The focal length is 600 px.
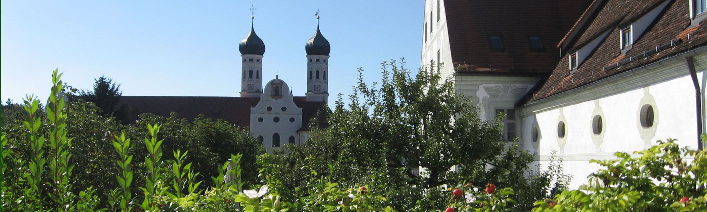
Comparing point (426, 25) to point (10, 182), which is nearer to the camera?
point (10, 182)

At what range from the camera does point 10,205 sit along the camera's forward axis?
401 cm

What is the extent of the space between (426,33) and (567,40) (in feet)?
23.9

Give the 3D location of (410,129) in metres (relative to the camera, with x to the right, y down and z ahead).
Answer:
(1.00, 0.41, 10.51)

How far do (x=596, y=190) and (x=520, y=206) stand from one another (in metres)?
5.53

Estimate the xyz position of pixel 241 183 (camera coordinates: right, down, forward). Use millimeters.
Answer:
(-807, 562, 4328)

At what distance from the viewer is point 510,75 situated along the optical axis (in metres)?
17.7

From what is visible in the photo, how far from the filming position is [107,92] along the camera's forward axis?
45906mm

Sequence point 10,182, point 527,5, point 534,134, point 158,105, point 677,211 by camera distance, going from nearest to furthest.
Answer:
point 677,211
point 10,182
point 534,134
point 527,5
point 158,105

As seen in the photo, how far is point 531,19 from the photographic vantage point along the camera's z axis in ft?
64.8

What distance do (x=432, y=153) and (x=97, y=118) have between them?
6.47m

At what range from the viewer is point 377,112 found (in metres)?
10.9

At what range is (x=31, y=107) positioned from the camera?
11.6ft

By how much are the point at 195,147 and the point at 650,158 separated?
53.2ft

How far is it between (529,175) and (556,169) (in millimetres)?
4480

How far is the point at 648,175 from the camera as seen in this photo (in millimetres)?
3852

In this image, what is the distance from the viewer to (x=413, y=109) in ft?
34.2

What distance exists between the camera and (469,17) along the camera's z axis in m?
19.4

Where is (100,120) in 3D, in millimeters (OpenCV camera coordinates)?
(-5355, 304, 12727)

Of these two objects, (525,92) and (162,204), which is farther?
(525,92)

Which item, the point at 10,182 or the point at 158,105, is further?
the point at 158,105

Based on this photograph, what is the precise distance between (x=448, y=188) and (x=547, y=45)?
10.5m

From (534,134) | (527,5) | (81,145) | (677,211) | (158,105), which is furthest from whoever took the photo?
(158,105)
